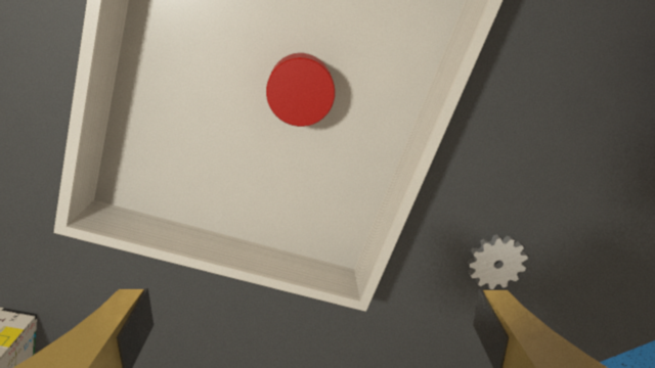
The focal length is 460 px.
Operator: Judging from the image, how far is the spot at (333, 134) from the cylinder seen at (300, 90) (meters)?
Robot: 0.055
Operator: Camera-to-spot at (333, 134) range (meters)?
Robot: 0.345
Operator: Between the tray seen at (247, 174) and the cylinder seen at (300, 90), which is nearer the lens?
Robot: cylinder
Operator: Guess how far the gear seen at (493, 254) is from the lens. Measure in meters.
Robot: 0.386
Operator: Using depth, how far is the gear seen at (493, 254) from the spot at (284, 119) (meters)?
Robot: 0.213
